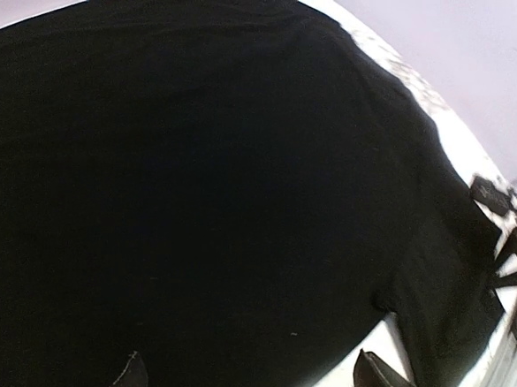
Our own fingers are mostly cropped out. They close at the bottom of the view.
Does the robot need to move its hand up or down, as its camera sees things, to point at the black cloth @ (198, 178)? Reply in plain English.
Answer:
Up, in its own frame.
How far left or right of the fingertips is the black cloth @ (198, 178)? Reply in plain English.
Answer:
Close to 41 mm to the left.
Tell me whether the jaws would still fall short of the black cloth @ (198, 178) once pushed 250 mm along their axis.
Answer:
nope
